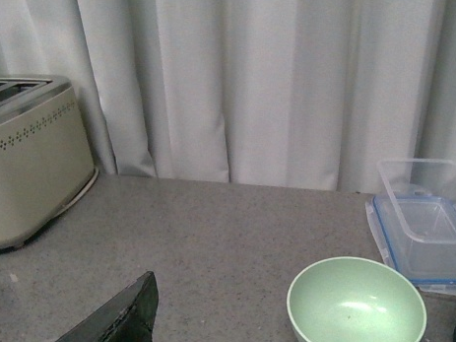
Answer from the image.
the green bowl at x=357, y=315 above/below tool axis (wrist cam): down by 26.4 centimetres
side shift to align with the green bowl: right by 7.7 centimetres
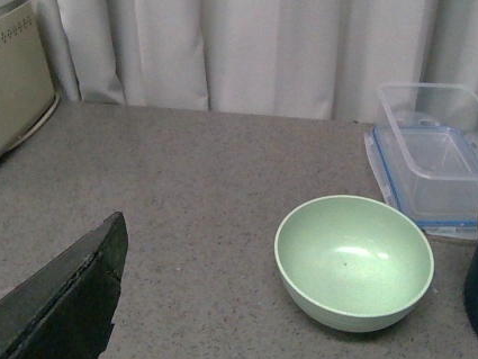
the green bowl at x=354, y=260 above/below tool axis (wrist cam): down by 26.4 centimetres
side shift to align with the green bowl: right by 7.8 centimetres
